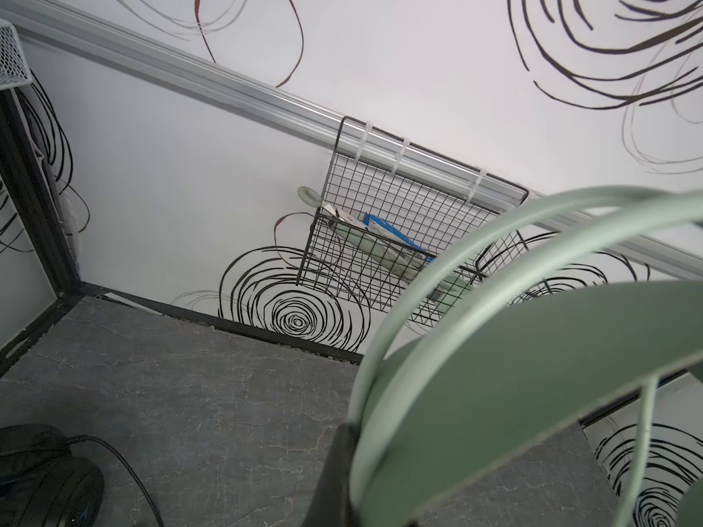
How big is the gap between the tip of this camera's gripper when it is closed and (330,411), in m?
0.490

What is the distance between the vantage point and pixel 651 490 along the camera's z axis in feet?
1.909

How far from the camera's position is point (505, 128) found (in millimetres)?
376

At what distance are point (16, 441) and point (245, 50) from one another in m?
0.476

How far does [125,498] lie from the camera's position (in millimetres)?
381

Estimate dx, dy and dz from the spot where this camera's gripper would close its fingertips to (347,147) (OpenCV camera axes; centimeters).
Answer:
(-0.6, -18.7, 27.6)

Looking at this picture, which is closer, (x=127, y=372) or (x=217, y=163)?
(x=217, y=163)

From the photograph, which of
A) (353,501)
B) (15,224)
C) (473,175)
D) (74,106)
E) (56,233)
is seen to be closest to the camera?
(353,501)

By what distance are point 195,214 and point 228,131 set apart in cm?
15.8

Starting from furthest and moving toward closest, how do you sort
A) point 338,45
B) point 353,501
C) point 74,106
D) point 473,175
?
point 74,106 > point 473,175 > point 338,45 > point 353,501

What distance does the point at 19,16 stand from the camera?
12.66 inches

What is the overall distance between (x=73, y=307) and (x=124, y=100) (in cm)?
37.1

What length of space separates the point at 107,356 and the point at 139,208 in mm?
234

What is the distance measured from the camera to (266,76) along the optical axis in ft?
1.218

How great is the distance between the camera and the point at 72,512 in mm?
306

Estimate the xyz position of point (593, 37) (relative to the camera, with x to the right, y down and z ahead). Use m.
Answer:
(0.263, -0.229, 0.313)

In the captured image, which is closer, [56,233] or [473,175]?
[473,175]

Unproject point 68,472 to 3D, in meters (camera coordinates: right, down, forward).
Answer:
(-0.300, 0.208, 0.317)

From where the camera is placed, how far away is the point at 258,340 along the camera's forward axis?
0.621 meters

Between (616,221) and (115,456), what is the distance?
1.884ft

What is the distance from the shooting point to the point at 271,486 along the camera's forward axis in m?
0.434

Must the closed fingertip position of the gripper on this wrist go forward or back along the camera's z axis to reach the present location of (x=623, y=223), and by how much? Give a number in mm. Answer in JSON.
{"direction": "back", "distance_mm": 36}

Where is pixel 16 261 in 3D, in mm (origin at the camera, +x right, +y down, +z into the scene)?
(-536, -2, 487)

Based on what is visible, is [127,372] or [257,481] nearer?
[257,481]

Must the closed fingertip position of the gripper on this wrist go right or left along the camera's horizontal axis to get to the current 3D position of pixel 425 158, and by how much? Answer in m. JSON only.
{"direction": "right", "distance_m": 0.091}

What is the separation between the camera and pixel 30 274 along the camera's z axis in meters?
0.514

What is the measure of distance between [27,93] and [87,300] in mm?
313
